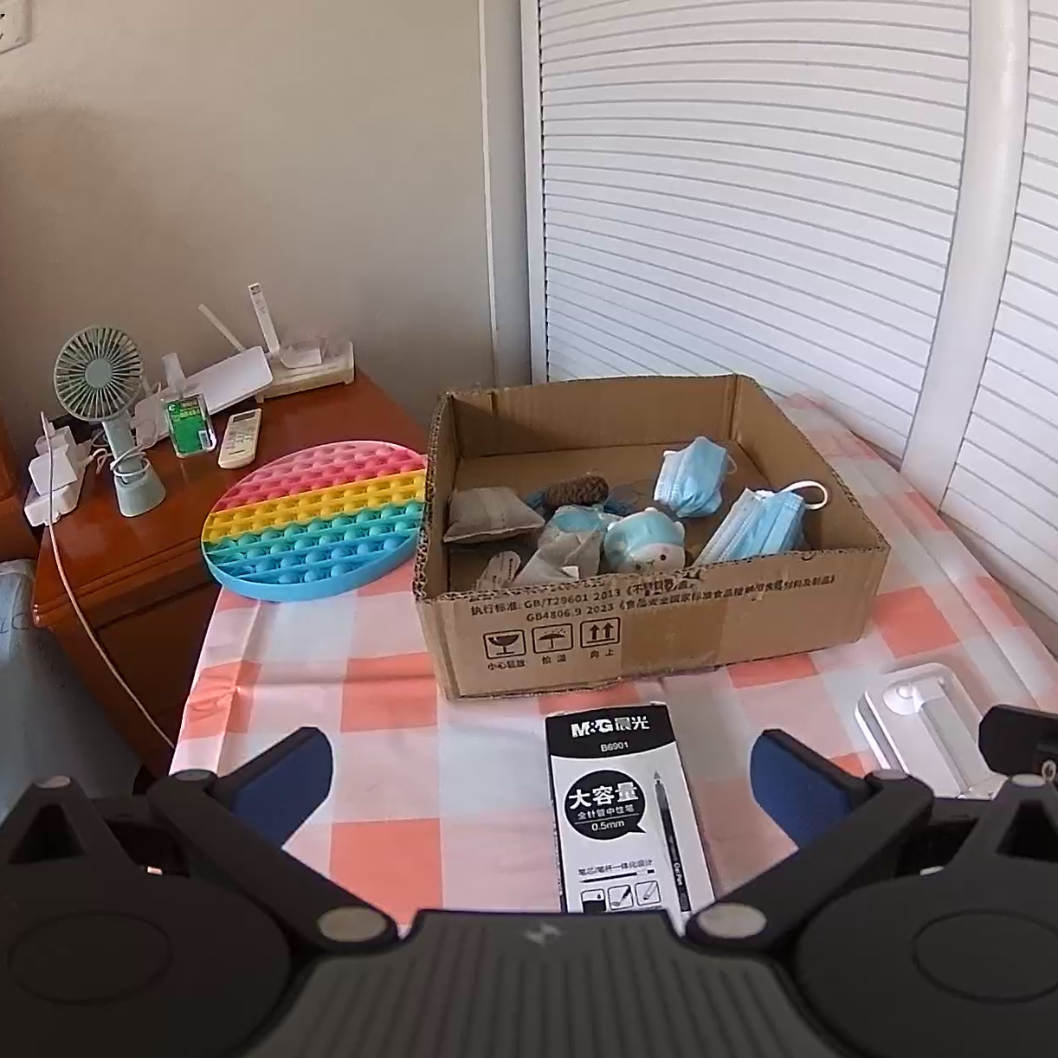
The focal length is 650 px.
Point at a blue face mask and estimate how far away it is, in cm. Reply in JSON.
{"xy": [690, 474], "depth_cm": 42.0}
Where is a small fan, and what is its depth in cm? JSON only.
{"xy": [99, 365], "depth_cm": 53.4}
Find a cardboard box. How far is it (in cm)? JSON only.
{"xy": [609, 627], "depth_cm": 32.8}
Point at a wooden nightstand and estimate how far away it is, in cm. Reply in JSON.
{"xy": [142, 583], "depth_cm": 55.9}
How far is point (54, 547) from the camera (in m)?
0.572
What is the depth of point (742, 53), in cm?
48.6
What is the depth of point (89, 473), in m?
0.697
